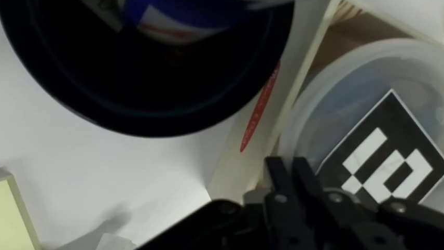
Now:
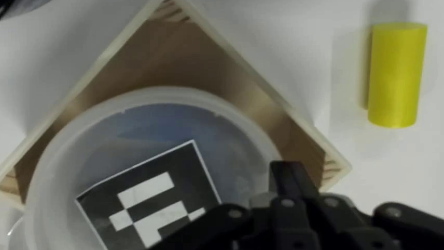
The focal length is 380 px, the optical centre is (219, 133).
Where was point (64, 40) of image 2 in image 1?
hidden
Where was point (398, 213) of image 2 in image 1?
on the gripper
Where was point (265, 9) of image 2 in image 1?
[379, 9]
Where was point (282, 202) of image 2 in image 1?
on the gripper
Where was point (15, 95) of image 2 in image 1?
[196, 163]
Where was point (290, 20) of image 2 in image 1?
[401, 9]
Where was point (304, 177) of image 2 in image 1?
on the gripper
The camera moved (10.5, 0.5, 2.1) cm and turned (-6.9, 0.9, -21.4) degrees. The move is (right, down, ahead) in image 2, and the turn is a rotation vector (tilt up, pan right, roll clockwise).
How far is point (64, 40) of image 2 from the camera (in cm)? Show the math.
Match in image 1: hidden, so can't triangulate
Depth by eye ~ 22.3 cm
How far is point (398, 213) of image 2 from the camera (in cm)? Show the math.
Match in image 1: it moves with the camera, so can't triangulate
Depth by eye ~ 11.7 cm
